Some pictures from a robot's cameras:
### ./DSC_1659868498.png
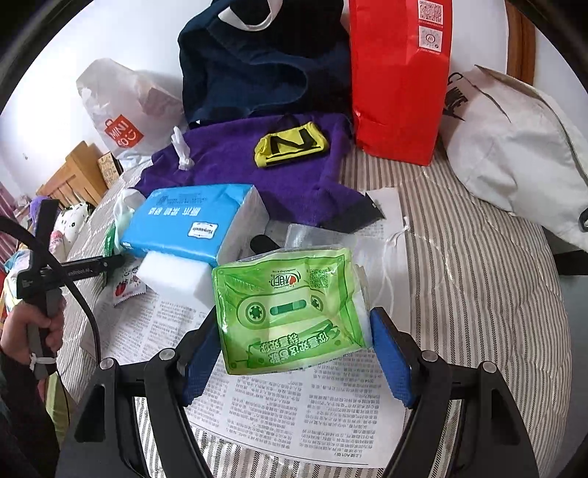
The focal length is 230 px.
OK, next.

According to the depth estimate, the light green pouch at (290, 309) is 4 inches from the camera.
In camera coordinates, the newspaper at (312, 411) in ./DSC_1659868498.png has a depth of 5 inches.
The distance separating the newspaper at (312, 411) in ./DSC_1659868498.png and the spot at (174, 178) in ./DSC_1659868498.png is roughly 15 inches.
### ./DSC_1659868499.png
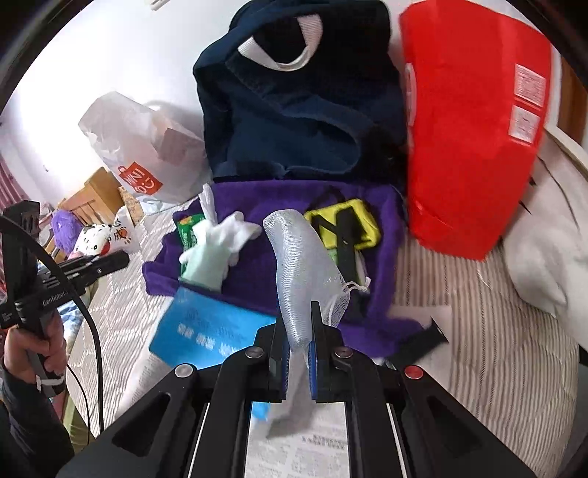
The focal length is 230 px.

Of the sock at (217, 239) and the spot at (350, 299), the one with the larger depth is the sock at (217, 239).
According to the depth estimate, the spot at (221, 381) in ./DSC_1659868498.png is 6 inches from the camera.
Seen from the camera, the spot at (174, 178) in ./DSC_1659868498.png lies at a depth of 13 inches.
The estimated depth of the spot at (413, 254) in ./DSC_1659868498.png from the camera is 8 inches.
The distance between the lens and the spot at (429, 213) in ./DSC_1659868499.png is 8 inches.
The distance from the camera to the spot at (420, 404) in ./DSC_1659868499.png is 2 inches.
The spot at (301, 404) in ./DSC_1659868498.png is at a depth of 5 inches.
